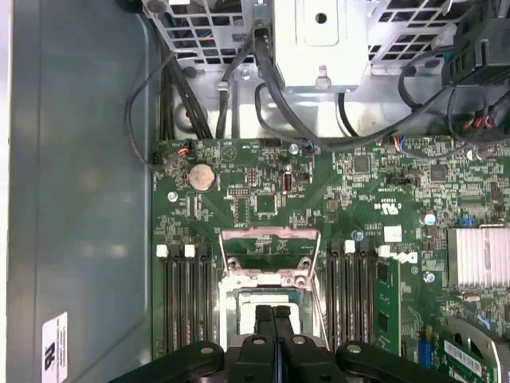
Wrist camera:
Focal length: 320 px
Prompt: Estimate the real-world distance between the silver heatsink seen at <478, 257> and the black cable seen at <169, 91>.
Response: They're about 0.270 m apart.

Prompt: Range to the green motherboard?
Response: It's about 0.240 m away.

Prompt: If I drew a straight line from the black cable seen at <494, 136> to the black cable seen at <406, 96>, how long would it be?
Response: It comes to 0.075 m.

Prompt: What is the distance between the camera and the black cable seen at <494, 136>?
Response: The depth is 0.236 m.

